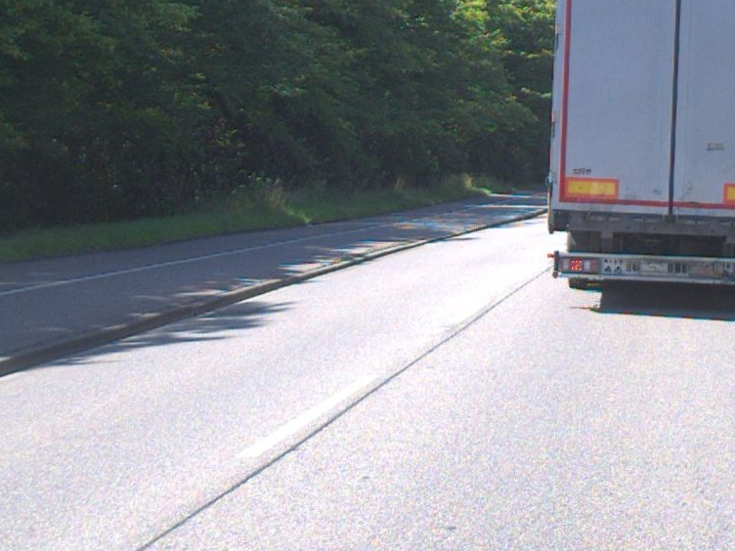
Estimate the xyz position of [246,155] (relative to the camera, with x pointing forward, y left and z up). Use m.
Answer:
(50.52, 3.76, 3.60)

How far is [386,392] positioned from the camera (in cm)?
1056

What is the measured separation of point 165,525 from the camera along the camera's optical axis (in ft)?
22.6

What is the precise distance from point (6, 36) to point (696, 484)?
19230 millimetres

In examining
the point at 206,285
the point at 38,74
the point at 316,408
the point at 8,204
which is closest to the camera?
the point at 316,408

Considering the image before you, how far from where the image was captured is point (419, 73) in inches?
2301

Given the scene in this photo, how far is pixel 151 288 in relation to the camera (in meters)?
20.2

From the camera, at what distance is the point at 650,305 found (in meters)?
16.4

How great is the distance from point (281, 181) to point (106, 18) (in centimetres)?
1029

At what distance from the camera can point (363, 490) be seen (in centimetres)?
747

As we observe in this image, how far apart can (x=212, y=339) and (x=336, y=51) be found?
34433mm

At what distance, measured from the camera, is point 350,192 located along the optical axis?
50.7 meters

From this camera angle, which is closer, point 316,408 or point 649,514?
point 649,514

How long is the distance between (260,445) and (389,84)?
166 feet

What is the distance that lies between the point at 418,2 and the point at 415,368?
54562 millimetres

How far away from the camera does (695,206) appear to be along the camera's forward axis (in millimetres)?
15710

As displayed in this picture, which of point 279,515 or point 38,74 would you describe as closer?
point 279,515

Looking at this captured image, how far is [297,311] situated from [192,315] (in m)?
1.14

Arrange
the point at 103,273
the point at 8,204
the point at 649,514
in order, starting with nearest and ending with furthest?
1. the point at 649,514
2. the point at 103,273
3. the point at 8,204

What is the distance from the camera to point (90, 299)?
1853 cm

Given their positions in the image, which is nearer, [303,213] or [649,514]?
[649,514]

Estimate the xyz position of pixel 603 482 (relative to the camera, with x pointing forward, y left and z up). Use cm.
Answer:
(758, -113, -95)

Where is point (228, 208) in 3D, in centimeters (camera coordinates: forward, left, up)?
(4103, 350, 165)
